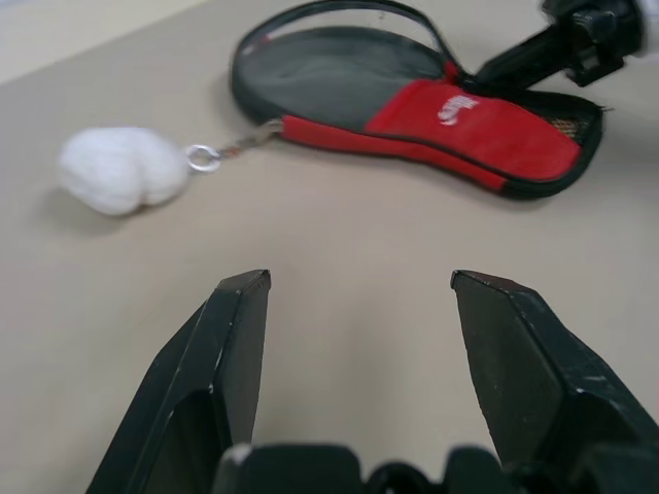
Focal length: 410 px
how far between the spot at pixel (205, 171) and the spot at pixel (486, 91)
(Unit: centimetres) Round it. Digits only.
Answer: 21
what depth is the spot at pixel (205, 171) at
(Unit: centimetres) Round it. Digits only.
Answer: 24
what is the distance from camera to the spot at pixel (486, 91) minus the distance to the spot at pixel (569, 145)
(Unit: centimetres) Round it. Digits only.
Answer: 4
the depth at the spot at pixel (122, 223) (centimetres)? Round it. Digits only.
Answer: 22
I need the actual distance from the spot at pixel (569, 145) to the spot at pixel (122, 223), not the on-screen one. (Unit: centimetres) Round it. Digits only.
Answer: 27
